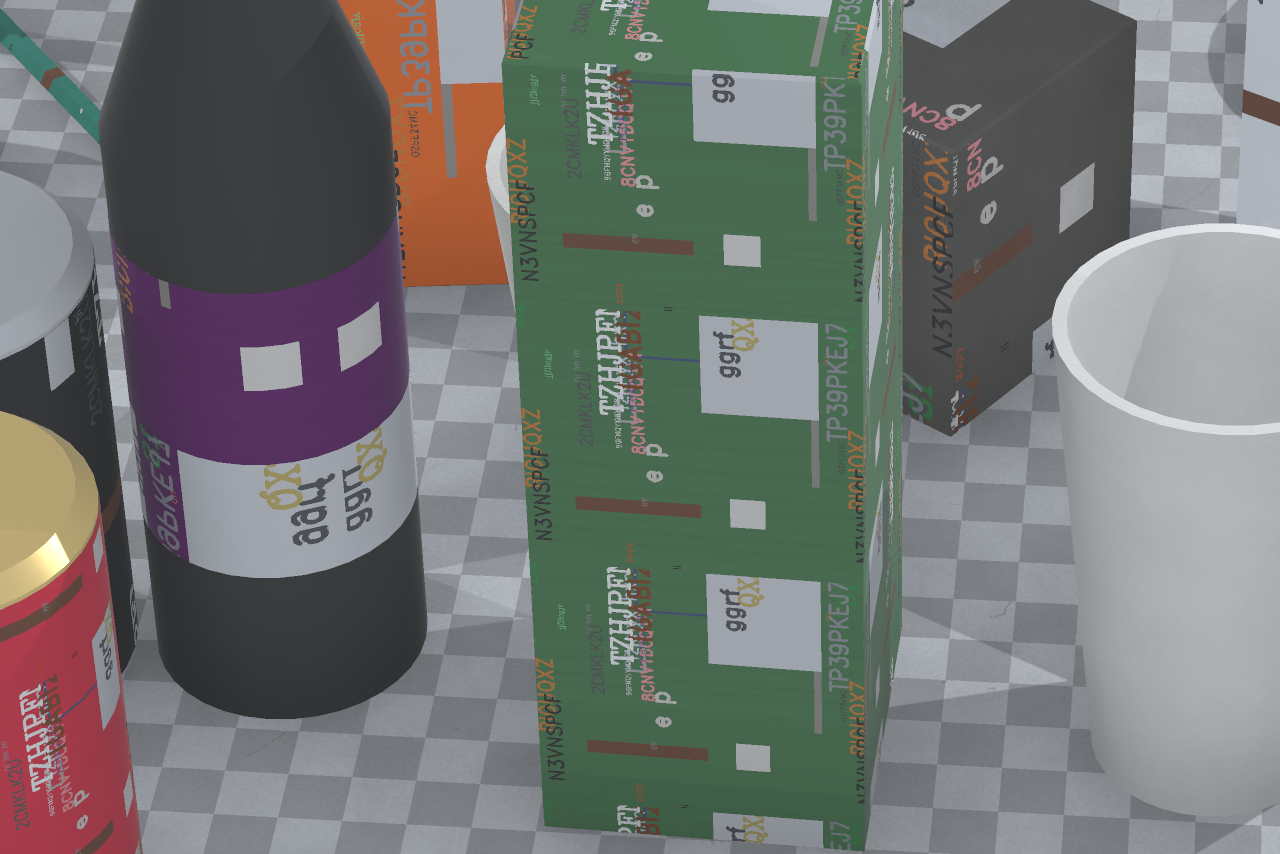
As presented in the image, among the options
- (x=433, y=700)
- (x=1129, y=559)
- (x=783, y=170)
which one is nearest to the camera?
(x=783, y=170)

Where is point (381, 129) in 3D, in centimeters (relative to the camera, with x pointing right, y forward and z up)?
(-5.3, 103.6, 6.1)

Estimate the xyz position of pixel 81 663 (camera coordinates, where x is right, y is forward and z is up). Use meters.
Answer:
(-0.107, 0.978, -0.045)

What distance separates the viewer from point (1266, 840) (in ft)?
3.494

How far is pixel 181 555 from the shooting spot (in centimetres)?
108.6

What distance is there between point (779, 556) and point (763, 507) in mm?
13

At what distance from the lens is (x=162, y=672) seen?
1118mm

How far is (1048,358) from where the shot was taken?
119.6 cm

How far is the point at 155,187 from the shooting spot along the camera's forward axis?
1.024 metres

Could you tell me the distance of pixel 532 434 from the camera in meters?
1.009

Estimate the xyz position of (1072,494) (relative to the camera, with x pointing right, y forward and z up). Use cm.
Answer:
(8.8, 104.0, -1.4)

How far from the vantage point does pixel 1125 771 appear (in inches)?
42.28

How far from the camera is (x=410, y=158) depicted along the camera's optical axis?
120.4 cm

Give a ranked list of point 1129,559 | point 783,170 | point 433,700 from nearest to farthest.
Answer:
point 783,170, point 1129,559, point 433,700

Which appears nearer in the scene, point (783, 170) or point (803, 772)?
point (783, 170)

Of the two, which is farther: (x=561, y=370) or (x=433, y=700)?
(x=433, y=700)

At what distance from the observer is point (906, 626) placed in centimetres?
112.3

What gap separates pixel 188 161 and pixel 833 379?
0.455 feet

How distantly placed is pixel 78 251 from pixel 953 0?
23.0cm

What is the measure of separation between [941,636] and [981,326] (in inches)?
3.29

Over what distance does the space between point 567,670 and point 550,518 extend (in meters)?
0.040

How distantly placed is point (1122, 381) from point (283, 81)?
18.7 centimetres

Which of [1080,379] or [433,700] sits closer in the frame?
[1080,379]
